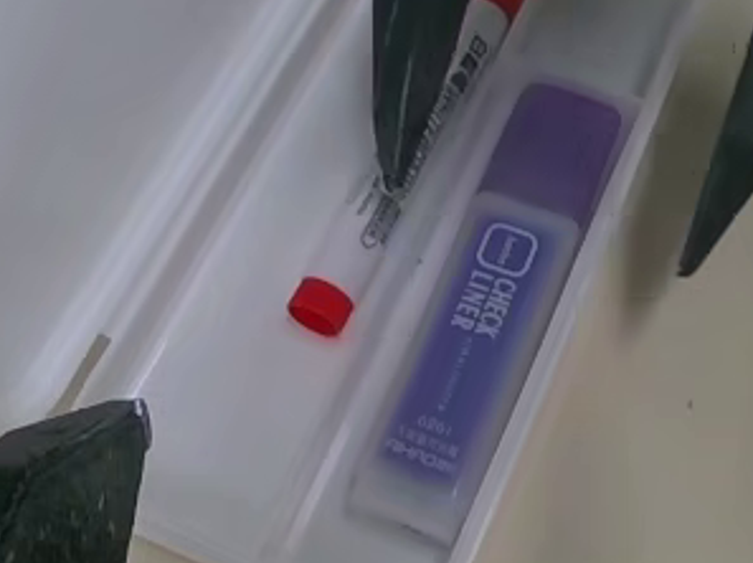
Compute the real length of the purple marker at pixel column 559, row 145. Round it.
I'd guess 11 centimeters.
